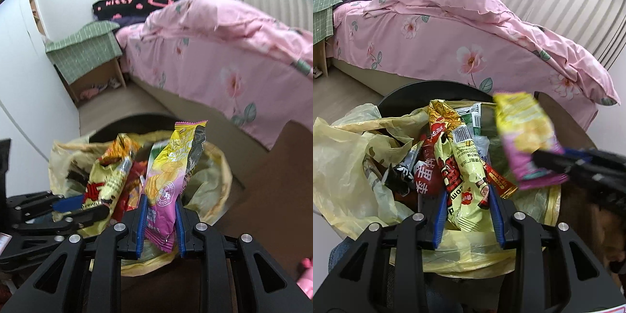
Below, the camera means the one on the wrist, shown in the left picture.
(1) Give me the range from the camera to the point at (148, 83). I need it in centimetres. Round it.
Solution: 103 cm
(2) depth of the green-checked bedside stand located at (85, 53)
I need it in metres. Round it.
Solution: 0.99 m
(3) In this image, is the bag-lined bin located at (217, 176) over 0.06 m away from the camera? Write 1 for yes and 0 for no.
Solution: 1
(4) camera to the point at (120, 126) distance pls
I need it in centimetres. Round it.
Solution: 26 cm
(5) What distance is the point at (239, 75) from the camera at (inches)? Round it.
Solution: 13 in
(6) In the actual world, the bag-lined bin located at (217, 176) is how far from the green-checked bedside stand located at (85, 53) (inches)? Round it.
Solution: 57 in
